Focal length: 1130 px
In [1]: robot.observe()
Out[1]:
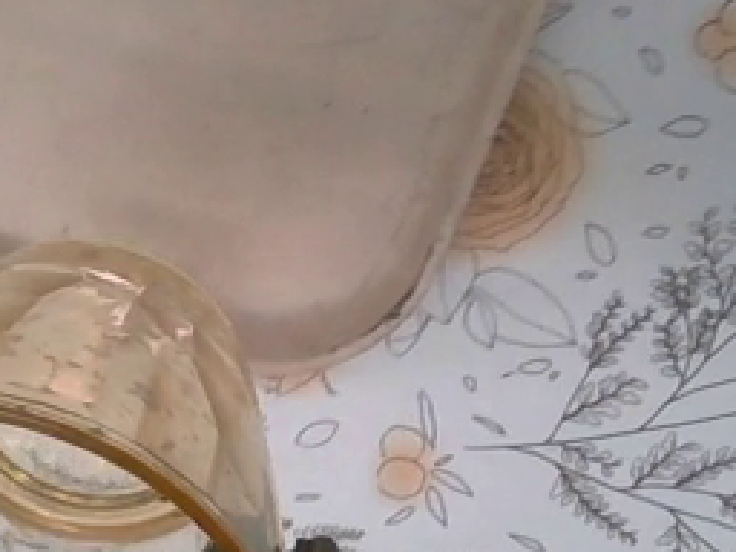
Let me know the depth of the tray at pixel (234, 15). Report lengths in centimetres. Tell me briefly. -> Close to 21.9 centimetres.
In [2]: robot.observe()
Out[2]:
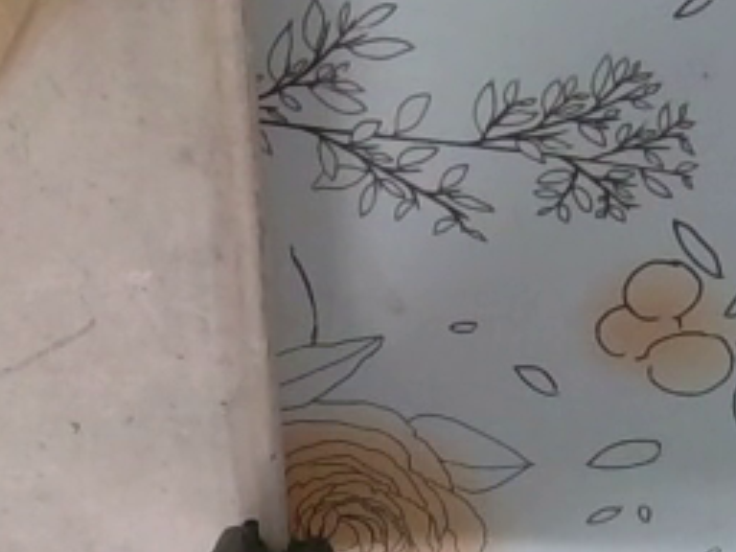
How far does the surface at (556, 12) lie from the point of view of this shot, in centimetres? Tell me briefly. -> The depth is 11.9 centimetres.
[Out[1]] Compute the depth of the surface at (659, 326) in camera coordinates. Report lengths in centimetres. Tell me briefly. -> It's 24.3 centimetres away.
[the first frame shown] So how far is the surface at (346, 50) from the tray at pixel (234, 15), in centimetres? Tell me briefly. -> Best guess: 2.2 centimetres.
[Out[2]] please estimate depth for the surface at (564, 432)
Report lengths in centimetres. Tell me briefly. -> I'd estimate 13.9 centimetres.
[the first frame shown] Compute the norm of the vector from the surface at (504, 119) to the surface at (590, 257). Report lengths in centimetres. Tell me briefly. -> That's roughly 3.4 centimetres.
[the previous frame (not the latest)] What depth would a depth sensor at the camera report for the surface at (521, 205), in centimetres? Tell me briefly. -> It's 23.4 centimetres away.
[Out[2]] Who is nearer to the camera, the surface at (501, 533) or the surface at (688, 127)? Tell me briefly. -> I'd say the surface at (688, 127).
